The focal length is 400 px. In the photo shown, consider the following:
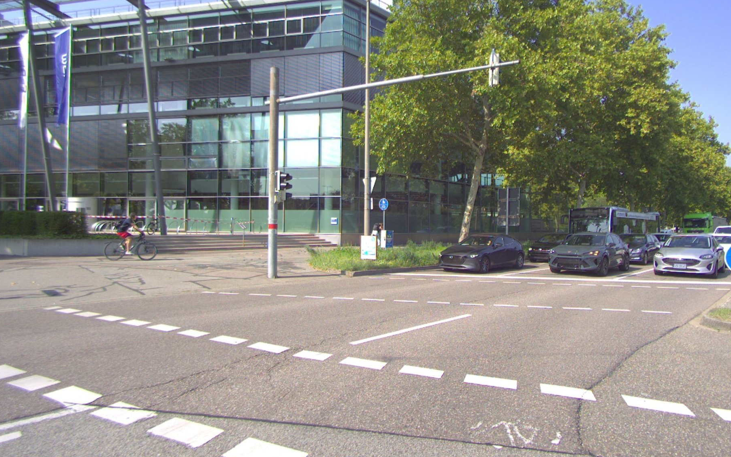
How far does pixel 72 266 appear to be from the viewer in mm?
12447

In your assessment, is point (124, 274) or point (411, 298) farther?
point (124, 274)

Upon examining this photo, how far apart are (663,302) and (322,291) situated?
24.0ft

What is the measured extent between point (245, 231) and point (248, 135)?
7.78 m

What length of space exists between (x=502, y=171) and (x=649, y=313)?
25557 millimetres

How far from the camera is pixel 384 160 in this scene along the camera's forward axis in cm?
2144

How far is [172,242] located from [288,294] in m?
14.2

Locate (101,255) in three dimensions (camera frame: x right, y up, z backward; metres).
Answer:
(-10.12, -0.98, -15.28)

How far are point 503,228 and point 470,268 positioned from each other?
10.6 meters

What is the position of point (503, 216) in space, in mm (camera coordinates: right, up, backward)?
(8589, 728, -24667)

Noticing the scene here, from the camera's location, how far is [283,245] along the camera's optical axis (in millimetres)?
24333

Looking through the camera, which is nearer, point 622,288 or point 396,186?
point 622,288

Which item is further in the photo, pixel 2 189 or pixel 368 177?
pixel 2 189

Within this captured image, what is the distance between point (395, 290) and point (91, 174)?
40.8 meters

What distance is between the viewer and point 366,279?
11.9 meters

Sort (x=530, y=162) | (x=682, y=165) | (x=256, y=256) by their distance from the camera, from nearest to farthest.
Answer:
(x=256, y=256)
(x=530, y=162)
(x=682, y=165)

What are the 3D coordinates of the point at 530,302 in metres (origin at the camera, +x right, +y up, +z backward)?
(3.46, -1.48, -8.30)

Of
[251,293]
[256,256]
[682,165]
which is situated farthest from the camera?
[682,165]

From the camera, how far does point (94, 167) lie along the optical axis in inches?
1232

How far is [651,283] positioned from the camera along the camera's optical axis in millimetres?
11096

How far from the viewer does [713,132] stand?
46.9 metres

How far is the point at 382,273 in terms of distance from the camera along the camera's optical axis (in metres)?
13.4

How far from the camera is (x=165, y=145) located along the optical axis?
36527 millimetres
